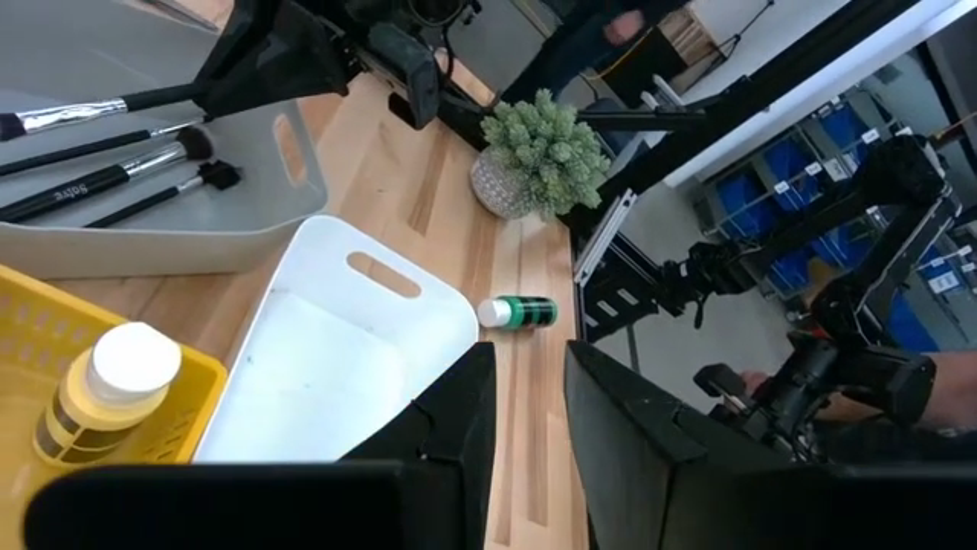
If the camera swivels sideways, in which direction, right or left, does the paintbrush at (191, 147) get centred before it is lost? Left.
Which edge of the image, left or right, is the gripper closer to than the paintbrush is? Right.
